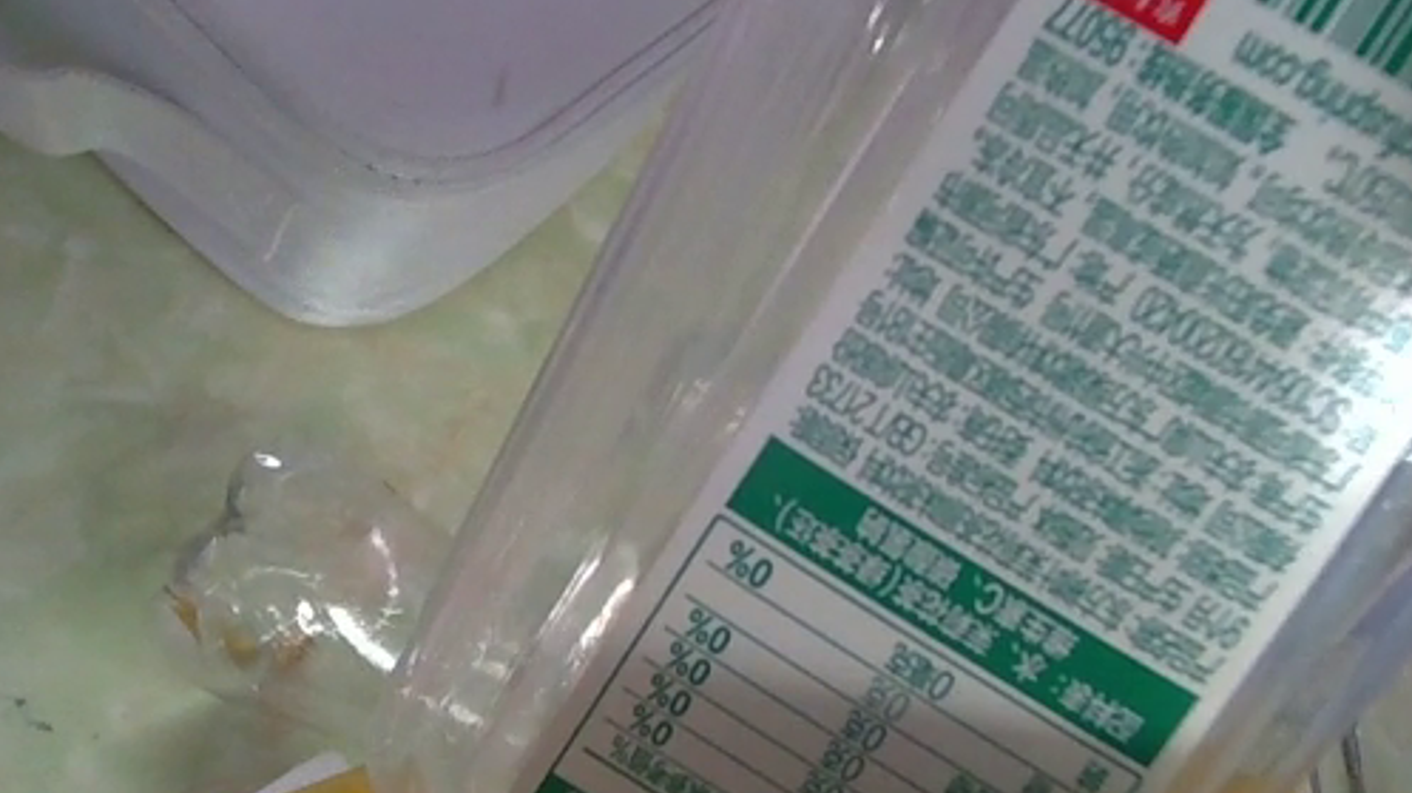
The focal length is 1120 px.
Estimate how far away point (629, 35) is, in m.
0.318
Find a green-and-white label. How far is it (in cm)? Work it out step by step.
Pixel: (1200, 254)
Edges: (845, 280), (1308, 580)
Size in pixels = √((1308 - 845)² + (580 - 280)²) = 552 px
Physical size ≈ 3.3 cm
Depth = focal length · physical size / size in pixels = 1120 · 3.3 / 552 = 6.7 cm
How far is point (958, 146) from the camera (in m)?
0.065
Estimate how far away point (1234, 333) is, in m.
0.063
